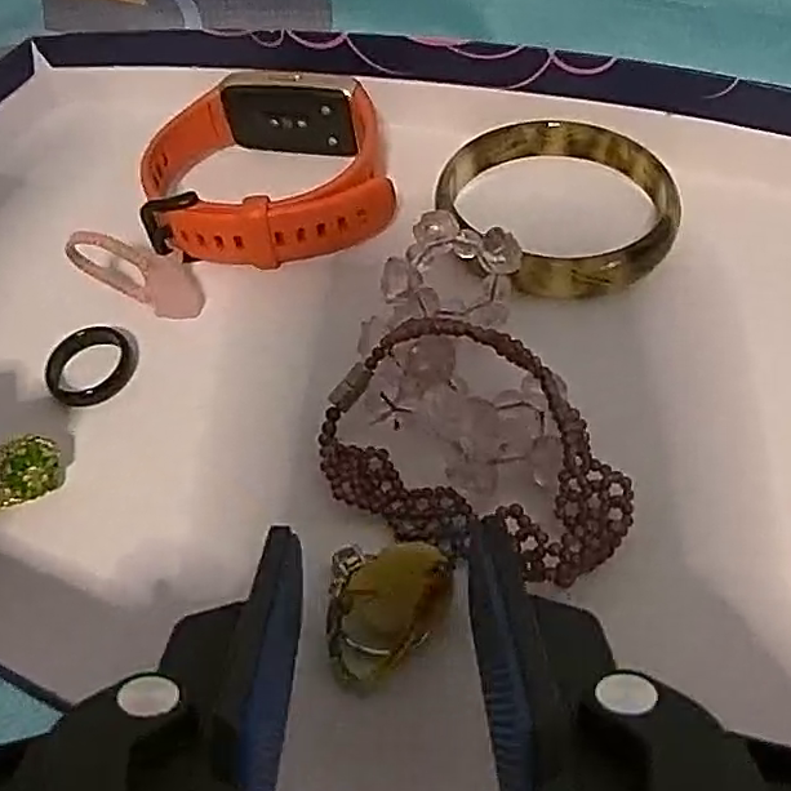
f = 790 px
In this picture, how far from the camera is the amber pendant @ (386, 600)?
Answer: about 12.4 centimetres
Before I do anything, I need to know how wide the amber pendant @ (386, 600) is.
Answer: about 1.9 centimetres
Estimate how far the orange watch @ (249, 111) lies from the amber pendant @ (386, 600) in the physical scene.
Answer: about 15.1 centimetres
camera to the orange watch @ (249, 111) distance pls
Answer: about 22.0 centimetres
